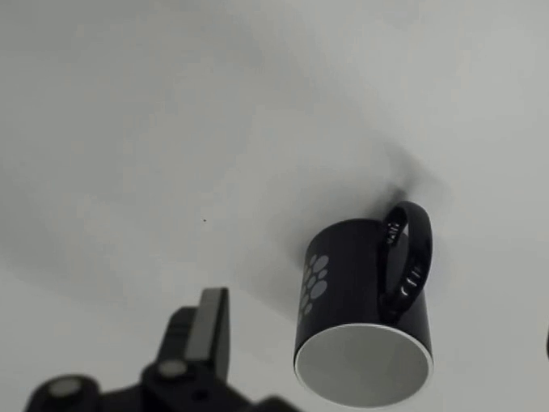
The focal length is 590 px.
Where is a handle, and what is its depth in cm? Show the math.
Pixel: (405, 293)
Endpoints: (405, 201), (405, 311)
Size in the image = 311 - 201 = 110 px
Real size ≈ 6.8 cm
Distance from the camera = focal length · real size / size in the image = 590 · 6.8 / 110 = 36.5 cm
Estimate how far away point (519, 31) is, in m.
0.326
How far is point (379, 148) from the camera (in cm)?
38.1
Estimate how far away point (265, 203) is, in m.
0.416
